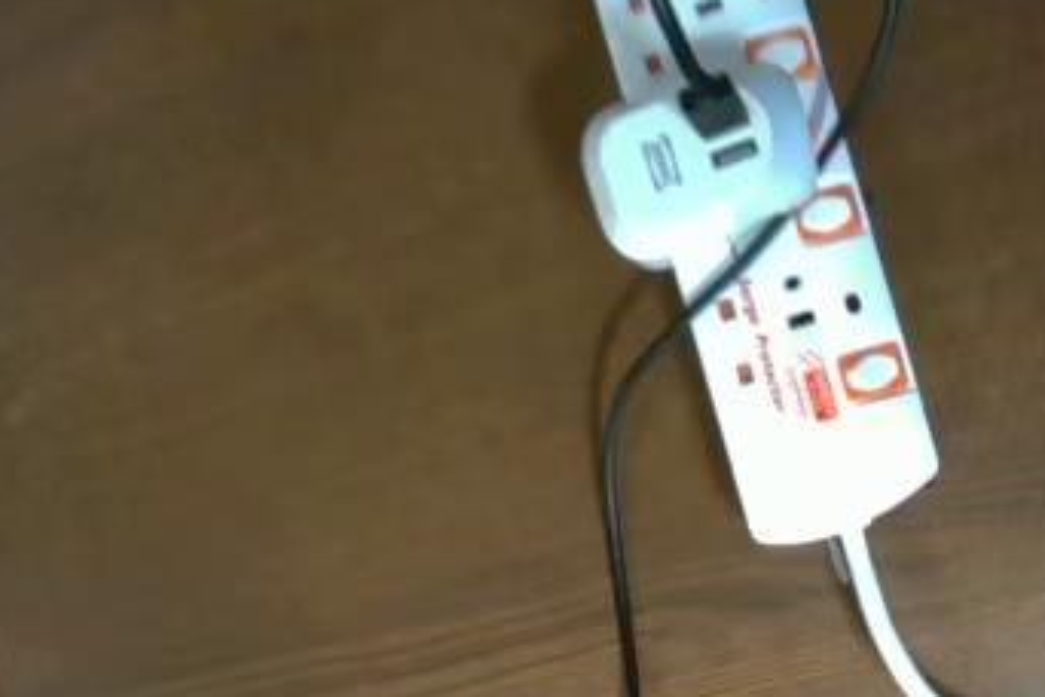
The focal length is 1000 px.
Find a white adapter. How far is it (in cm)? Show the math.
Location: (685, 188)
Opposite edges: (593, 201), (805, 130)
Apparent size = sqrt((805 - 593)^2 + (201 - 130)^2) = 224 px
Real size ≈ 6.7 cm
Depth = focal length * real size / apparent size = 1000 * 6.7 / 224 = 29.9 cm
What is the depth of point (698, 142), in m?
0.30
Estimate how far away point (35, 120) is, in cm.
42.6
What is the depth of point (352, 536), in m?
0.40
